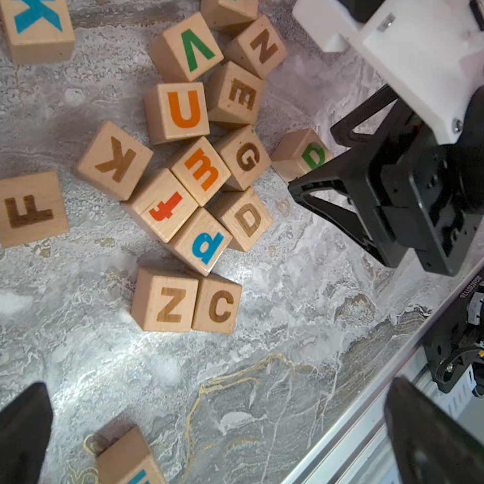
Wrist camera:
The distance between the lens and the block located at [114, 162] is 18.1 cm.
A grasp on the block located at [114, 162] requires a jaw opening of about 3.0 cm.
